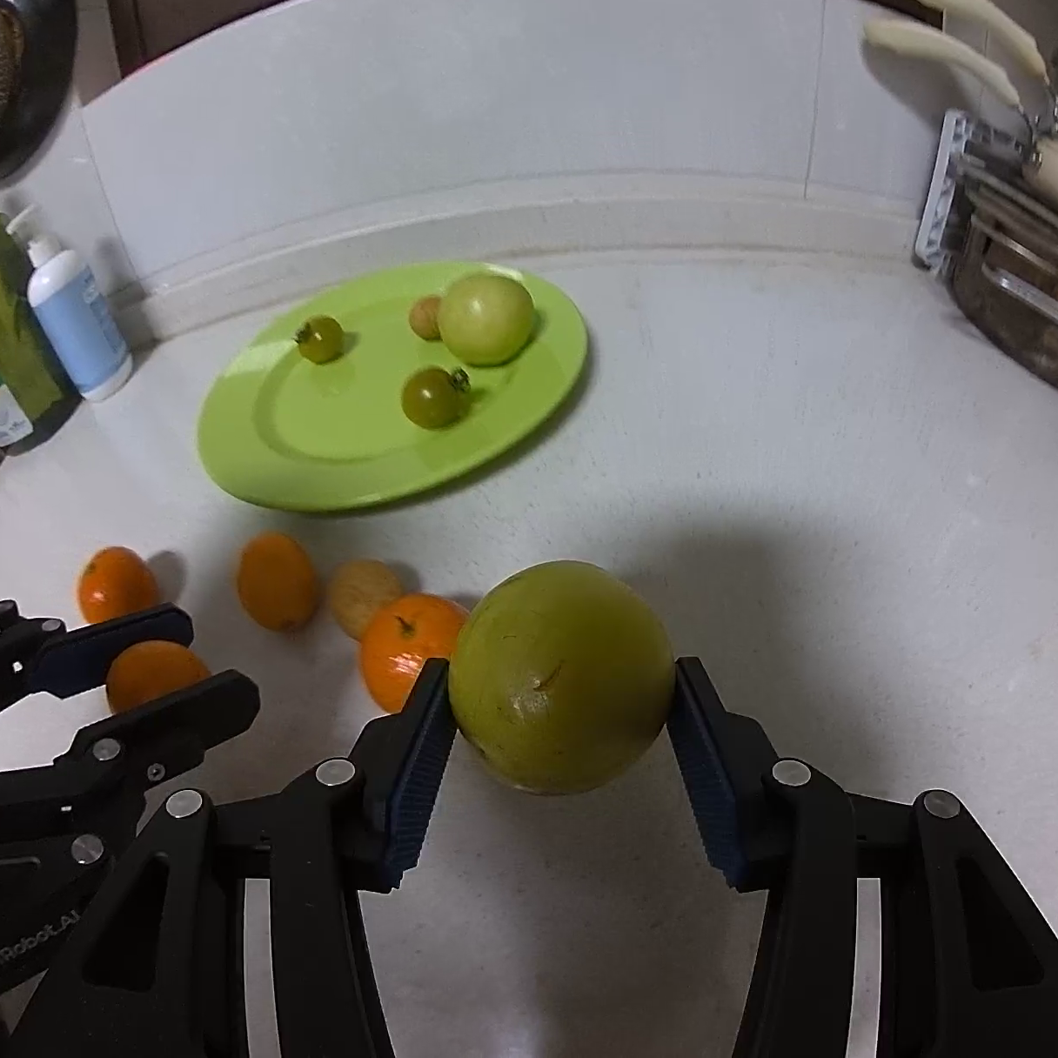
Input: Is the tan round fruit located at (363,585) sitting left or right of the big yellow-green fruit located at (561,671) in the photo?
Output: Left
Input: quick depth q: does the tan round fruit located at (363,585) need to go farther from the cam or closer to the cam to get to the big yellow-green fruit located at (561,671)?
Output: Closer
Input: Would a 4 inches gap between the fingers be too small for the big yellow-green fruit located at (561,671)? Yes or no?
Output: No
